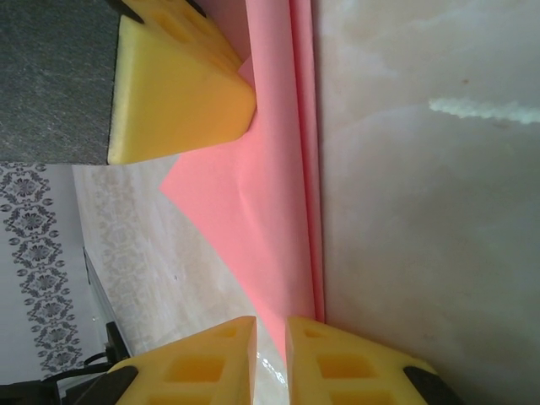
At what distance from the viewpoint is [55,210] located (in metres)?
0.55

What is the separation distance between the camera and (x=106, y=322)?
485 millimetres

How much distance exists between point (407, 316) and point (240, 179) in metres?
0.06

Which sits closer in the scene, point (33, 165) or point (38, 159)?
point (38, 159)

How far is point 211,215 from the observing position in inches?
5.23

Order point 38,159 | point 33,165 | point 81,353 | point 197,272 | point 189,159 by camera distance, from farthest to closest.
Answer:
point 81,353, point 33,165, point 197,272, point 189,159, point 38,159

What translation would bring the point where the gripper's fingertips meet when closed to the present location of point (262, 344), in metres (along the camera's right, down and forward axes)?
(-0.003, 0.016, 0.029)

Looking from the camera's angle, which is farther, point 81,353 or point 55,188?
point 81,353

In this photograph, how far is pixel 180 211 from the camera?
163mm

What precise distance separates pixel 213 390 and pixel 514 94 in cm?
6.7

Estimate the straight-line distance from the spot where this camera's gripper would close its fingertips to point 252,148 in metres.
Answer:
0.05

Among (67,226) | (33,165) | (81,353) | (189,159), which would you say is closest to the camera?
(189,159)

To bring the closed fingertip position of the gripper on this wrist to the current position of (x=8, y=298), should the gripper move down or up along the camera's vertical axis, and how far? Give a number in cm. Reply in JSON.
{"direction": "down", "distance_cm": 11.9}

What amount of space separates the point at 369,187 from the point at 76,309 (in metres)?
0.70

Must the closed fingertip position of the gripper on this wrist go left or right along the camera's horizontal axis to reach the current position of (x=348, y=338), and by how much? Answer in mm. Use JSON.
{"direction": "right", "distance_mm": 17}

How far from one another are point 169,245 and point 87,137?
13.0 centimetres

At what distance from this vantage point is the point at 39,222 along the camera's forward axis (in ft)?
1.77

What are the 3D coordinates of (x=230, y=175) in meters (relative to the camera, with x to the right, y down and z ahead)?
(-0.013, -0.010, 0.113)

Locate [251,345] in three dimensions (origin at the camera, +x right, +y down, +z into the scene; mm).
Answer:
(-4, 33, 79)

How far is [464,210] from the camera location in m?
0.06

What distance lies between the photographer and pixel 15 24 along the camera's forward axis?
5.5 centimetres

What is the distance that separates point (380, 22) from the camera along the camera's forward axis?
0.06 m

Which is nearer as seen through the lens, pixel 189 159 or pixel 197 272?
pixel 189 159

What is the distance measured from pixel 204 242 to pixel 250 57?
0.286 feet

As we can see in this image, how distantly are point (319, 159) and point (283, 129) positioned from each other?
0.01 metres

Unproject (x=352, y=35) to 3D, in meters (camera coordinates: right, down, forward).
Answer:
(0.017, -0.035, 0.069)

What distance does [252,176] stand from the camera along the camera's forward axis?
0.332 ft
